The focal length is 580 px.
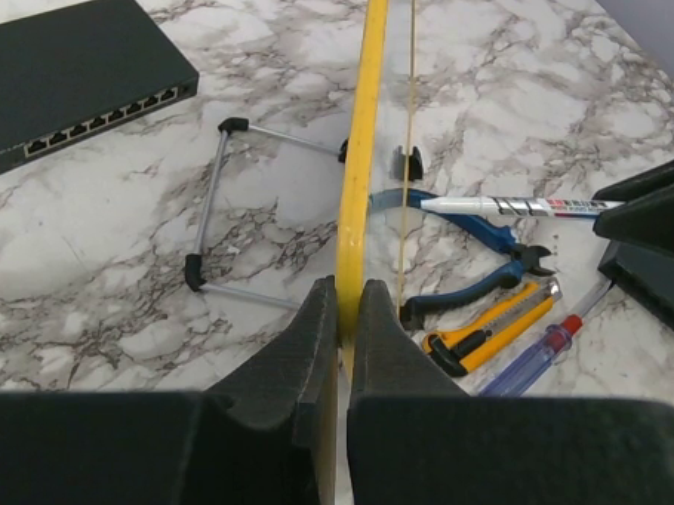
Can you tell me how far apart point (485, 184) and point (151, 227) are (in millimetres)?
294

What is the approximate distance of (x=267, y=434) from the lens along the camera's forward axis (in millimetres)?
50

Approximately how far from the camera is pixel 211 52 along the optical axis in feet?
1.65

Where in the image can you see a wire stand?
(211, 205)

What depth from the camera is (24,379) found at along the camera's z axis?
34.7 cm

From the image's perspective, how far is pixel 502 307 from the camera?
45.0cm

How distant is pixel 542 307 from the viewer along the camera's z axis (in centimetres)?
46.3

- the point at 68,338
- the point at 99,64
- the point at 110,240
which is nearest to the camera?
the point at 68,338

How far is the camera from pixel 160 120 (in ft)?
1.49

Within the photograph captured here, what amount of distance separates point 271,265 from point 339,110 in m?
0.17

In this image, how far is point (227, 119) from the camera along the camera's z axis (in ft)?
1.52

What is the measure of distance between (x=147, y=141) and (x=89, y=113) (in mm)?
45

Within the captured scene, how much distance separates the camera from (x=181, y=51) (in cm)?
49.3

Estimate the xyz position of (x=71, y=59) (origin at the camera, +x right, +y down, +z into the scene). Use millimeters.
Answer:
(-194, -141, 430)

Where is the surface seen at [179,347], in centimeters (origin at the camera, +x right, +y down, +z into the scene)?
(-9.9, 6.0, 38.1)

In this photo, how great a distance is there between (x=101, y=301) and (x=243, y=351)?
0.10 m

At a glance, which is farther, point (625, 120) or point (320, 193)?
point (625, 120)

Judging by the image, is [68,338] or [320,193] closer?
[68,338]
